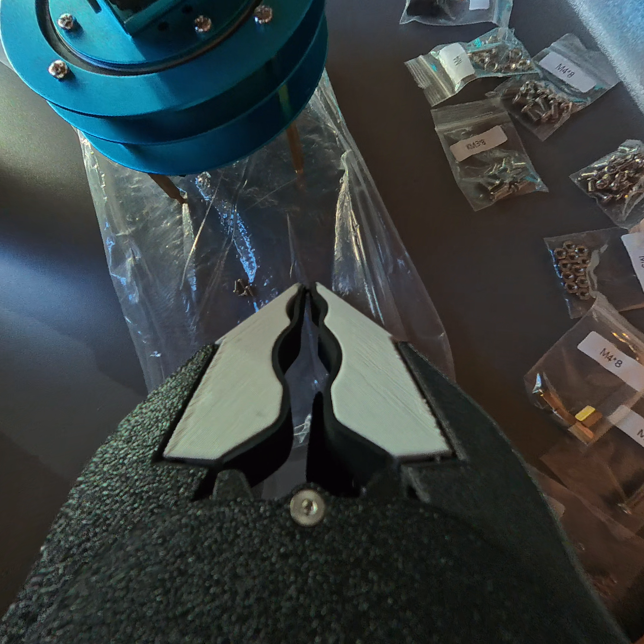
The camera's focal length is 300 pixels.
farther from camera: the spot at pixel [424, 183] than the spot at pixel [164, 641]?
Answer: yes
How far off is the spot at pixel [164, 641] from the spot at pixel [624, 298]?
Answer: 19.7cm
What is the Euclidean distance between the spot at pixel [535, 42] and the spot at pixel [563, 87]?
Answer: 3.4cm
Work out how far the spot at pixel [624, 298] is from the camera's viewpoint.
Answer: 14.3cm
